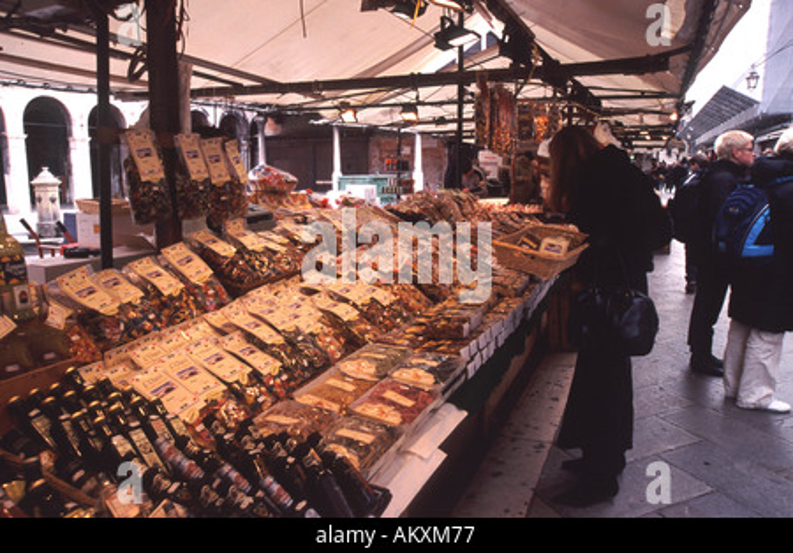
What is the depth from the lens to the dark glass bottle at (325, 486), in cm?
141.7
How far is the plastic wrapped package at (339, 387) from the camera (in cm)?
213.7
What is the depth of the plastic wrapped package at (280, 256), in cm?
302.0
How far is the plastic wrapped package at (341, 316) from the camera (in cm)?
266.4
